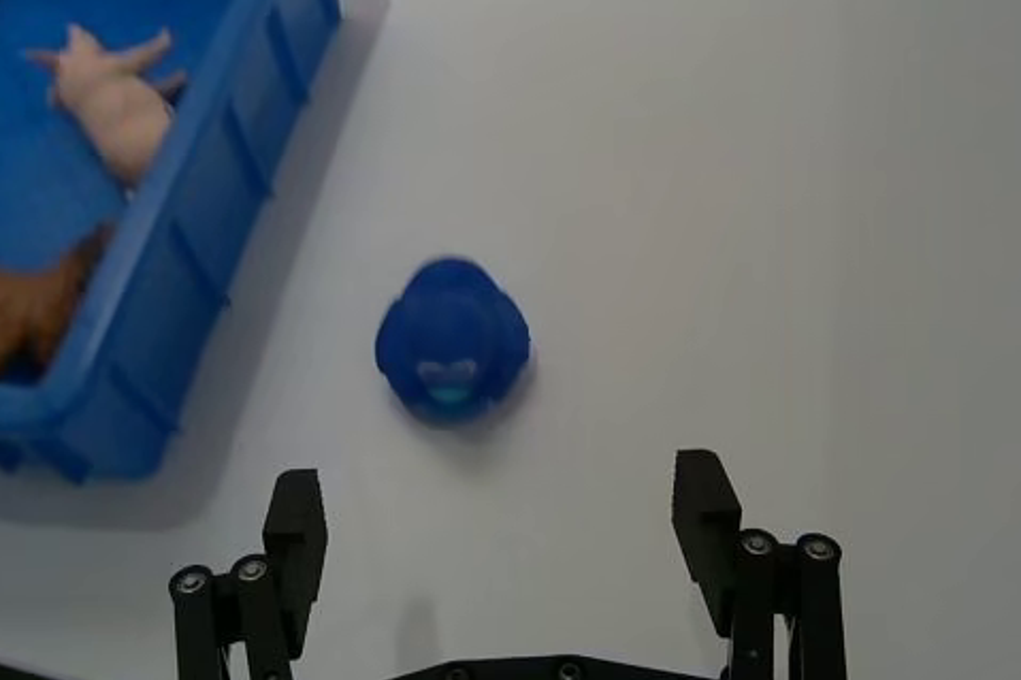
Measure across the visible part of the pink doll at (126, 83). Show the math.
Real size ~ 4.7 cm
Edges: (78, 124), (171, 46)
Apparent size = sqrt((171 - 78)**2 + (124 - 46)**2) = 121 px
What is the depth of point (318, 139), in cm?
32.7
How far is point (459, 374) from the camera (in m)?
0.233
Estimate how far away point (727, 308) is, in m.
0.279
